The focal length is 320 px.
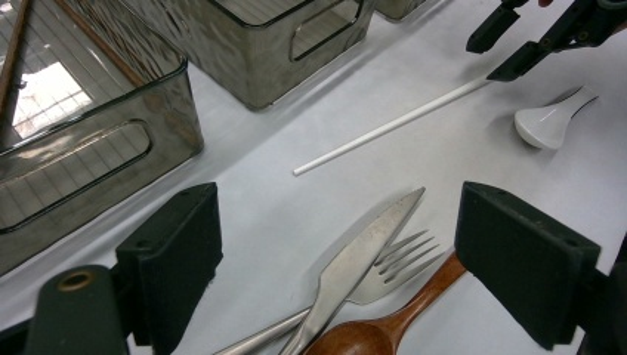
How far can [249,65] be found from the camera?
0.21m

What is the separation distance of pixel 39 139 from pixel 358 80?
0.741 ft

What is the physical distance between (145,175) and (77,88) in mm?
106

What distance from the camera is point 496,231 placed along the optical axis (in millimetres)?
81

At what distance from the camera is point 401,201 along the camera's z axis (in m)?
0.22

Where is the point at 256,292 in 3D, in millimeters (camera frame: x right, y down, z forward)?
(-33, 67, 188)

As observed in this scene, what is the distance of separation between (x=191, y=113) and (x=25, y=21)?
0.20m

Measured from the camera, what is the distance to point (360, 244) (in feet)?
0.66

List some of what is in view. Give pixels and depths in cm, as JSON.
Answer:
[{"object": "knife", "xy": [354, 269], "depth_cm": 19.4}]

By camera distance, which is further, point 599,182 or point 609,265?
point 599,182

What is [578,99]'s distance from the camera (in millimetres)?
287

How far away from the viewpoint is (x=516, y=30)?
0.35 m

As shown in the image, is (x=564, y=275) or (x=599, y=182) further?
(x=599, y=182)

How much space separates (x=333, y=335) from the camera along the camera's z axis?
17.1 cm

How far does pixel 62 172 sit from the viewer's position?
20.5 cm

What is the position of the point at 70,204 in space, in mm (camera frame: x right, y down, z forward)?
(-130, 14, 171)

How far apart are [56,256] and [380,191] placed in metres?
0.20

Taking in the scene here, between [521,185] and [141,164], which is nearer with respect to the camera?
[141,164]
